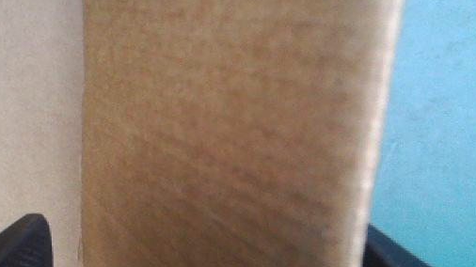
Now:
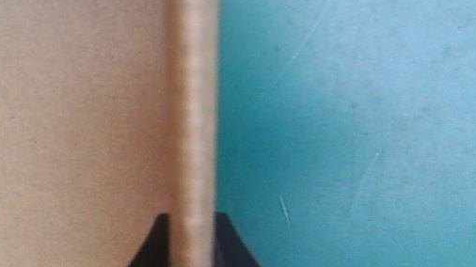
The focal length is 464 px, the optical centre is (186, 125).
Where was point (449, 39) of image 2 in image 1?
[451, 36]
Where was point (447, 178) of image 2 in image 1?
[457, 162]
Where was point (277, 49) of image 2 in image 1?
hidden
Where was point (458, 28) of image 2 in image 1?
[459, 25]
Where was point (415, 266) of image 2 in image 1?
[433, 247]
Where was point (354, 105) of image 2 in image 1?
hidden
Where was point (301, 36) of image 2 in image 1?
hidden
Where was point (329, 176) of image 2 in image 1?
hidden
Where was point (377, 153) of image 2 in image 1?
[393, 143]
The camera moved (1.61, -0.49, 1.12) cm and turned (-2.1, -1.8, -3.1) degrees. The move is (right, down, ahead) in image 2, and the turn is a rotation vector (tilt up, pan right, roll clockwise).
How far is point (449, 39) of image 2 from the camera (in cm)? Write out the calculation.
Match in image 1: (451, 36)
Lens distortion: small
Without the rotation = (451, 36) rotated by (2.1, 1.8, 3.1) degrees = (478, 32)
Disparity in x = 478 - 449 = 29 px
Pixels from centre = 478 - 186 = 292 px
Depth = (focal length * move right - pixels from centre * move ahead) / disparity = (464 * 1.61 - 292 * 1.12) / 29 = (747.04 - 327.04) / 29 = 420 / 29 = 14.5 cm
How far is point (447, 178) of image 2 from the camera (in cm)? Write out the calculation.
Match in image 1: (457, 162)
Lens distortion: small
Without the rotation = (457, 162) rotated by (2.1, 1.8, 3.1) degrees = (474, 161)
Disparity in x = 474 - 447 = 27 px
Pixels from centre = 474 - 186 = 288 px
Depth = (focal length * move right - pixels from centre * move ahead) / disparity = (464 * 1.61 - 288 * 1.12) / 27 = (747.04 - 322.56) / 27 = 424.48 / 27 = 15.7 cm
